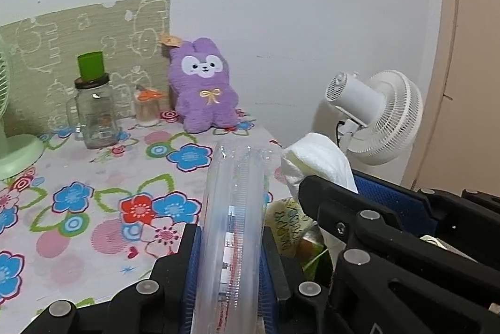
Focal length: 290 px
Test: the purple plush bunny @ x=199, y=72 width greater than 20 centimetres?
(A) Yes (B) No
(B)
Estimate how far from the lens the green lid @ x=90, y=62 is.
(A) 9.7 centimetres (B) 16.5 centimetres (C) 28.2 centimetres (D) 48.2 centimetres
(D)
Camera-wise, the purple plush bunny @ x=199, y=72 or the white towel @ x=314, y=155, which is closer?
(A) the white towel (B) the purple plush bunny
(A)
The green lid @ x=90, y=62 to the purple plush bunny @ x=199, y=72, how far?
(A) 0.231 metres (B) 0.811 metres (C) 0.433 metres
(A)
